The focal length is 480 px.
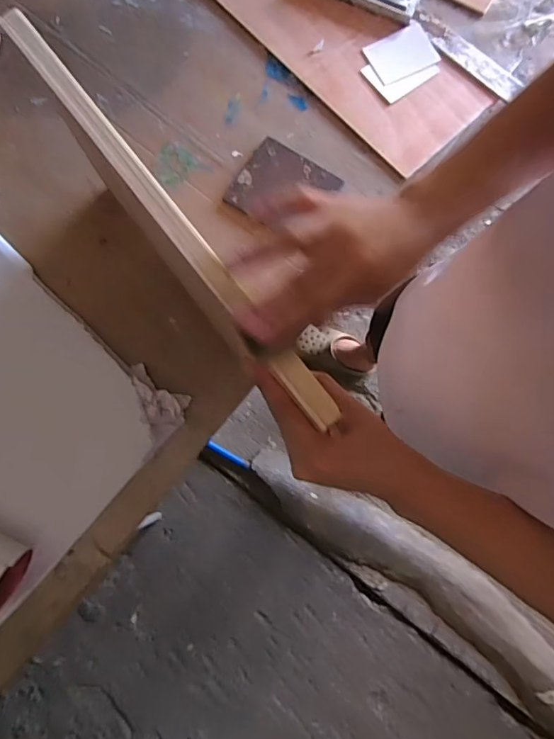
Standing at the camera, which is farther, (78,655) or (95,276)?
(78,655)

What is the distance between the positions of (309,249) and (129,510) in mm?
413

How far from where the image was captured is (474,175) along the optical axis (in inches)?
13.72

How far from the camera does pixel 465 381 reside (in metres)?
0.446

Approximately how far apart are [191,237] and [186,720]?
1358 millimetres

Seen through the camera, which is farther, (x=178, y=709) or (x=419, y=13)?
(x=178, y=709)

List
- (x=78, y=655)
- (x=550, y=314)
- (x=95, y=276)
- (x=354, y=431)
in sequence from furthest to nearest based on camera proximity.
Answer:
1. (x=78, y=655)
2. (x=95, y=276)
3. (x=354, y=431)
4. (x=550, y=314)

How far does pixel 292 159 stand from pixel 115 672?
1308 mm

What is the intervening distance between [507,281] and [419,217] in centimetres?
8.3

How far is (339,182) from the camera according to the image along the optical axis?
64.0 cm

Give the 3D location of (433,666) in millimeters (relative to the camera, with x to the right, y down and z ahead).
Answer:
(395, 741, 1323)

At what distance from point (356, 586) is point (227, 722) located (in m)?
0.456

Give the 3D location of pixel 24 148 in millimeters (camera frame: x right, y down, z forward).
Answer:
(-361, -317, 631)

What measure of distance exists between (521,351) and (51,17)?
2.626 feet

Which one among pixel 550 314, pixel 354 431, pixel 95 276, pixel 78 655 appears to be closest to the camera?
pixel 550 314

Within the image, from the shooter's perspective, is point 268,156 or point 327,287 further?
point 268,156

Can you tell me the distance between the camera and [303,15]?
670 millimetres

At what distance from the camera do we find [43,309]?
607 mm

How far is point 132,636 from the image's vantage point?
1.291 m

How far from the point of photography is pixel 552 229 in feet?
1.002

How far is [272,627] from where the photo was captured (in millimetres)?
1310

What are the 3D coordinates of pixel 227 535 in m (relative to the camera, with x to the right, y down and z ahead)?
(-0.136, 0.432, 1.327)

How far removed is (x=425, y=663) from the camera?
1.321m
